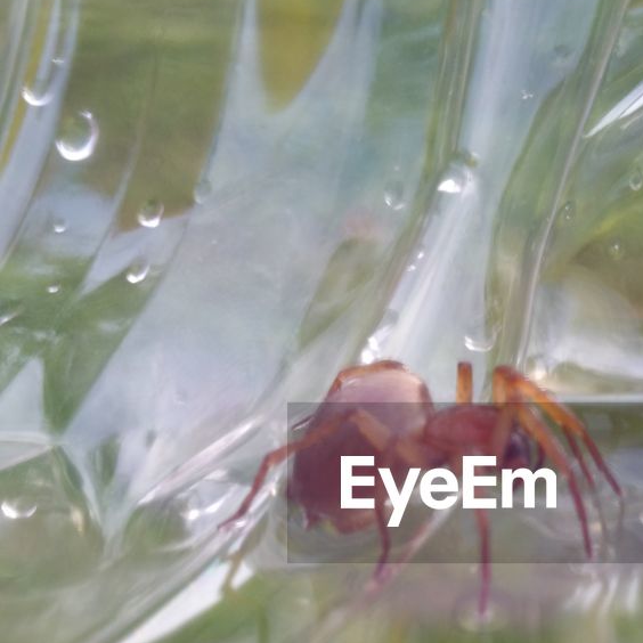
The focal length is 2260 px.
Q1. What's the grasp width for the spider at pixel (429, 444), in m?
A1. 0.015 m.

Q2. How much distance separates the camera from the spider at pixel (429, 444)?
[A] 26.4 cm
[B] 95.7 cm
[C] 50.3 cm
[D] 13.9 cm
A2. [D]

